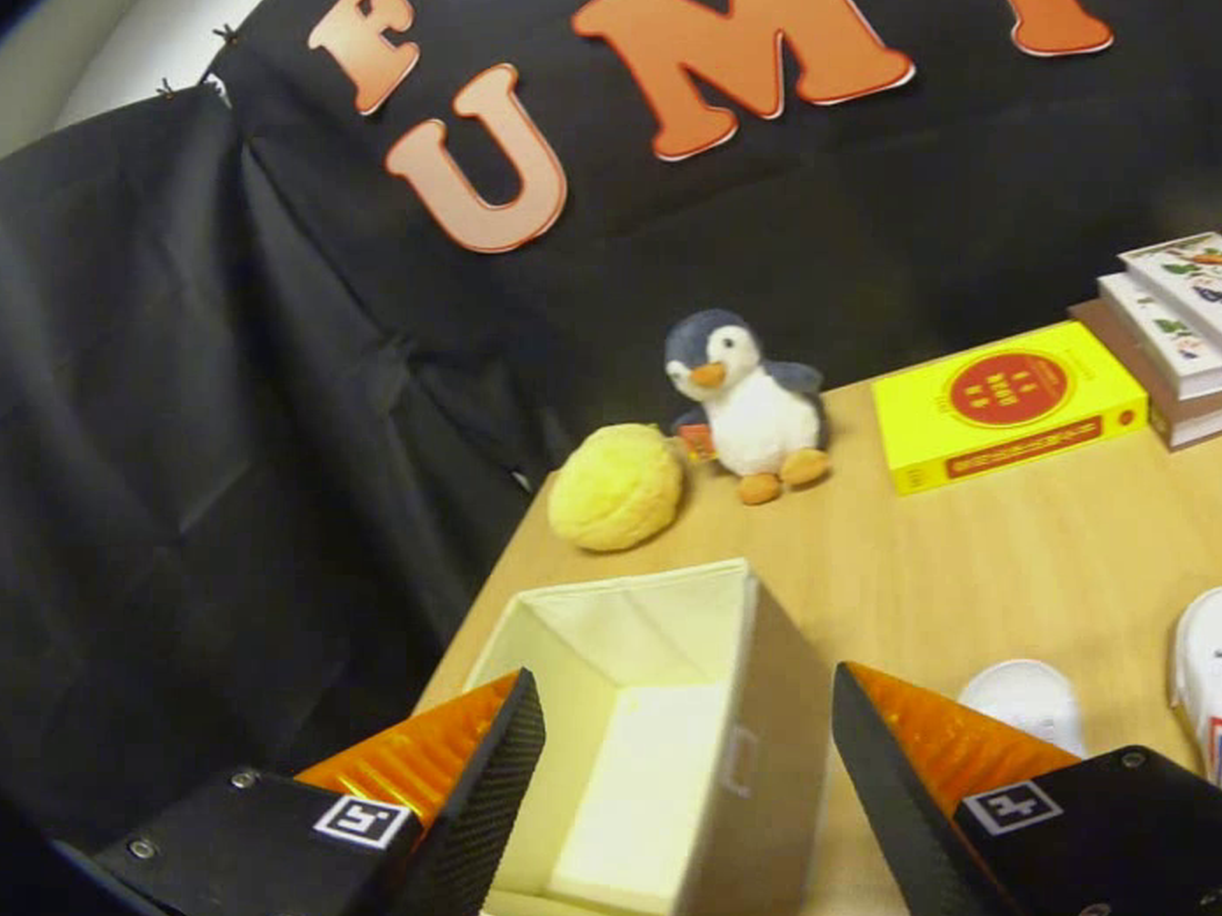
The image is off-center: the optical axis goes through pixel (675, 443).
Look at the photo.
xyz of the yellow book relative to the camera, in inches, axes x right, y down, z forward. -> (12.6, -1.6, 19.5)
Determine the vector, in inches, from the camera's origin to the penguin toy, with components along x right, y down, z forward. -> (3.0, -1.7, 23.5)
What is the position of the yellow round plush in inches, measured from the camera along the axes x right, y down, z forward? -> (-2.7, 2.1, 24.4)
